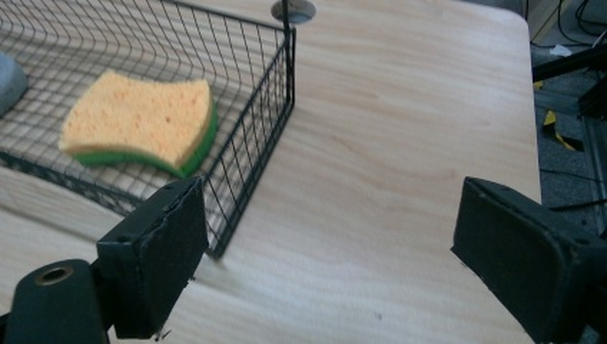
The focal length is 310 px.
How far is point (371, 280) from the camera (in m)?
0.20
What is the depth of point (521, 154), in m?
0.25
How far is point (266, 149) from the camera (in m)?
0.24
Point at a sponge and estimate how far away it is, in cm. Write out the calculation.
Position in the image: (139, 122)
Endpoints: (68, 112), (216, 131)
Span in pixels = √((216 − 68)² + (131 − 112)²) = 149 px
Actual span ≈ 10.5 cm
Distance from the camera = focal length × actual span ÷ span in pixels = 310 × 10.5 ÷ 149 = 21.8 cm
